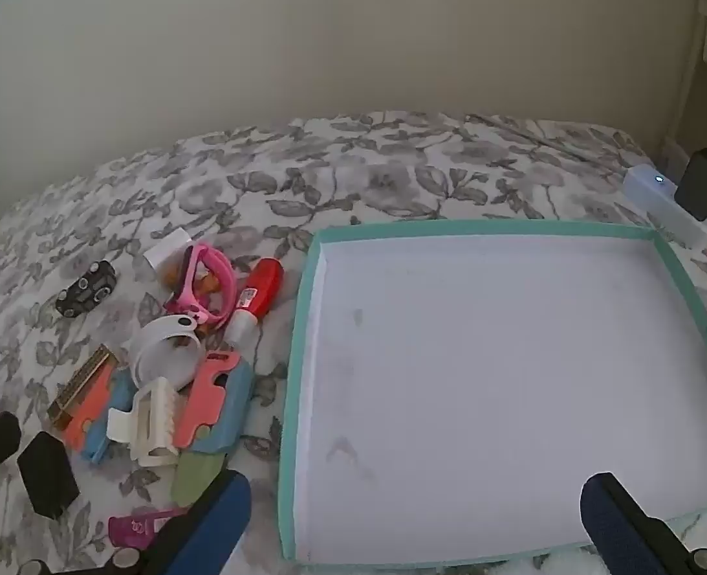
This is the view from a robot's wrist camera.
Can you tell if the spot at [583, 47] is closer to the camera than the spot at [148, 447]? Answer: nope
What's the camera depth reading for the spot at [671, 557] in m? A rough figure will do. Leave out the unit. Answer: 0.05
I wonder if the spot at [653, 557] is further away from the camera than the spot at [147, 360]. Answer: nope
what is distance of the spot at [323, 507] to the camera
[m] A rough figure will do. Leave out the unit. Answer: 0.19
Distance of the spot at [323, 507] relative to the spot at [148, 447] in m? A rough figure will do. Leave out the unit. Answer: 0.11
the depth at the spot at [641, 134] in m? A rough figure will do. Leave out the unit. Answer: 0.49
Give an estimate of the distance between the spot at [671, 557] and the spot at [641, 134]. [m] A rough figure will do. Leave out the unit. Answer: 0.67
